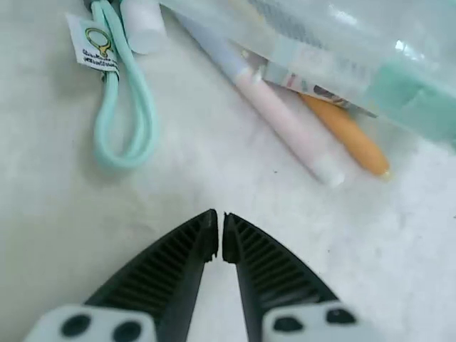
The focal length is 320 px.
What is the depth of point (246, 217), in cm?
15.0
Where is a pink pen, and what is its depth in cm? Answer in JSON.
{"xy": [281, 121], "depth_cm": 15.5}
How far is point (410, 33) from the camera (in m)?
0.178
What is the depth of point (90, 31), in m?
0.151
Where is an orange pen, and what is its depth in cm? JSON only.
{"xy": [345, 136], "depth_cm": 15.9}
